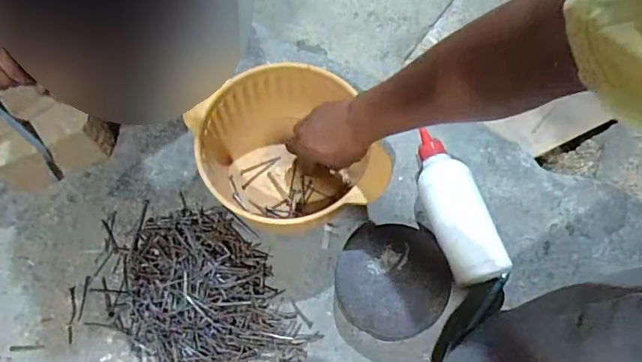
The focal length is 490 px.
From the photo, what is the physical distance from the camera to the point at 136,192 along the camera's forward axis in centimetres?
68.1

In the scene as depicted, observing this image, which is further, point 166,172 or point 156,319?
point 166,172

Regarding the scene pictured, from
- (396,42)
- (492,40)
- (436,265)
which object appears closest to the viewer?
(492,40)

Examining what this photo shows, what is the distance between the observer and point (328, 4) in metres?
1.158

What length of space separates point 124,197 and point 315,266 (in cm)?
28.0

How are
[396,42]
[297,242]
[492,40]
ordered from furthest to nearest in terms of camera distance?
[396,42], [297,242], [492,40]

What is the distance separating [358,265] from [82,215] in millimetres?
380

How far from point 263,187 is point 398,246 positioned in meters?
0.203

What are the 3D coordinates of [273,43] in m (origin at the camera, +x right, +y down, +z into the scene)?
(-0.076, -0.218, 0.787)

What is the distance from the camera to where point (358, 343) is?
0.596 m

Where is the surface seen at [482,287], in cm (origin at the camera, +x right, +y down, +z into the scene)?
(20.2, 13.3, 61.8)

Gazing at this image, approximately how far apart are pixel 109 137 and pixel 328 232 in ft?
1.094

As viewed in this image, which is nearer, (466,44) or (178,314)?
(466,44)

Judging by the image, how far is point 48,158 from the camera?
0.640 meters

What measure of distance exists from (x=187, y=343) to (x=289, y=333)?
0.120 m

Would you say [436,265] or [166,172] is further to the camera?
[166,172]

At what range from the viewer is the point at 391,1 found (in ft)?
3.825

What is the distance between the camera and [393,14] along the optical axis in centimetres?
115.1

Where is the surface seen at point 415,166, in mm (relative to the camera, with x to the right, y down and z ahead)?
(132, -20, 688)

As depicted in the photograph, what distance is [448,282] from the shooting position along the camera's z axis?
57.7 centimetres

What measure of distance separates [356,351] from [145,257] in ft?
0.951

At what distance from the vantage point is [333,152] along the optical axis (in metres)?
0.573

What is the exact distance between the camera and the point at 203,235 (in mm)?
640
